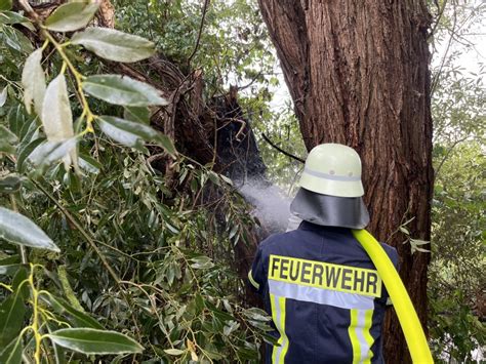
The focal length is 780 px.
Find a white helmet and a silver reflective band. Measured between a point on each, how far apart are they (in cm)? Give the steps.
White helmet: pixel (331, 189), depth ≈ 291.1 cm
Silver reflective band: pixel (321, 295), depth ≈ 291.5 cm
Gap in the image plane ≈ 40.2 cm
Depth gap = 291.5 − 291.1 = 0.4 cm
Total distance = √(gap in the image plane² + depth gap²) = √(40.2² + 0.4²) = 40.2 cm
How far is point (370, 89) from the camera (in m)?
3.178
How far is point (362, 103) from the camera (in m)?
3.189
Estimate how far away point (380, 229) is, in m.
3.245
